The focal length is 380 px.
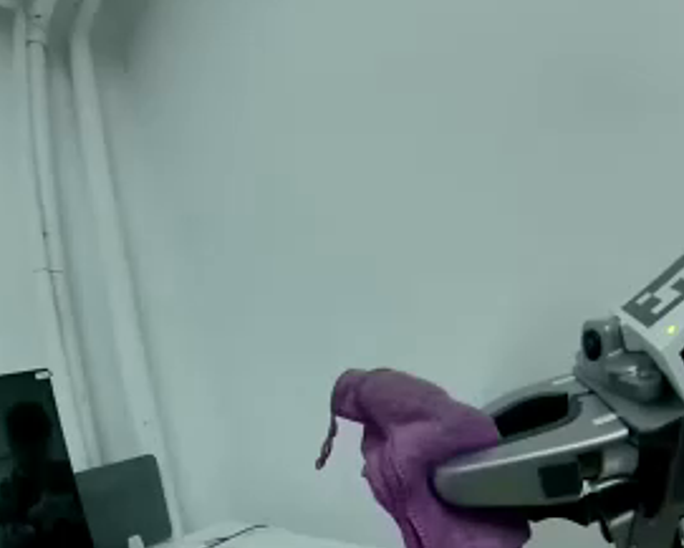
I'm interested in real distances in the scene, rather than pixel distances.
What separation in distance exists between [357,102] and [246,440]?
87.6 cm

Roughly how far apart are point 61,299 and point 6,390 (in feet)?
1.609

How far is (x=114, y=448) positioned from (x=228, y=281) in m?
0.591

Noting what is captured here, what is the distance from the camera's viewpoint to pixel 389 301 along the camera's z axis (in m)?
0.822

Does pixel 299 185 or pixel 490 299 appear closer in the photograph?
pixel 490 299

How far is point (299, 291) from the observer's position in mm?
929

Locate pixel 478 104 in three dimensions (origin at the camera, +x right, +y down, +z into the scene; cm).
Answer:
(26.7, -32.9, 79.1)

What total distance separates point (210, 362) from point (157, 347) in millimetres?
174

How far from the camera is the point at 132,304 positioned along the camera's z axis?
1015 mm

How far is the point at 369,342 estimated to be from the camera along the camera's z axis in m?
0.826

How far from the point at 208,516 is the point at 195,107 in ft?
4.286

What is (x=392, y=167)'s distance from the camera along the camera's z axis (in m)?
0.866

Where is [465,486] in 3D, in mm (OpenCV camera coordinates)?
(72, 105, 188)

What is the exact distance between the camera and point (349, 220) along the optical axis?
895mm

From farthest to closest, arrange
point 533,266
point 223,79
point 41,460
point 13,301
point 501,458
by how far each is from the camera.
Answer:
1. point 223,79
2. point 13,301
3. point 533,266
4. point 41,460
5. point 501,458

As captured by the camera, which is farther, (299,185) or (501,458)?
(299,185)

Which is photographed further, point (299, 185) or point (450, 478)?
point (299, 185)

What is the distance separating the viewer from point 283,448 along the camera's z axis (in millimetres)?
874

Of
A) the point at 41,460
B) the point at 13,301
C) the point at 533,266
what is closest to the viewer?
the point at 41,460

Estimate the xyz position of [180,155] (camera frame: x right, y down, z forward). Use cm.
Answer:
(-49.8, -41.6, 123.5)

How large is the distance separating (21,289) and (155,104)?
2.811 ft

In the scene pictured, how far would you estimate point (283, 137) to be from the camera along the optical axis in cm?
102.1

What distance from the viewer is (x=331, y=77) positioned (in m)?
0.972
